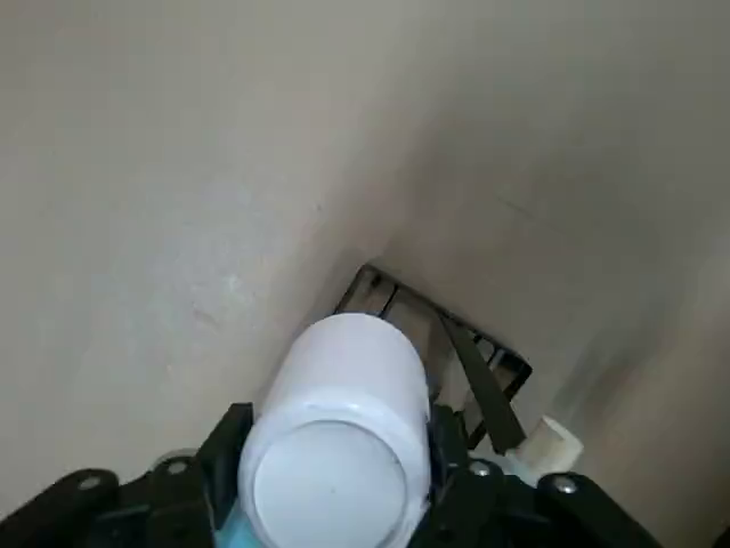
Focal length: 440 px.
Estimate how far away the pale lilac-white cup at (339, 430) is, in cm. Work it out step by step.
Real size ≈ 5.3 cm
Opposite edges: (251, 430), (427, 430)
Apparent size = 427 − 251 = 176 px
Distance from the camera = focal length × real size ÷ apparent size = 440 × 5.3 ÷ 176 = 13.2 cm
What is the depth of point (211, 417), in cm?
31.5
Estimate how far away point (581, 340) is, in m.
0.300
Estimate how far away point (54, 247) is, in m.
0.296
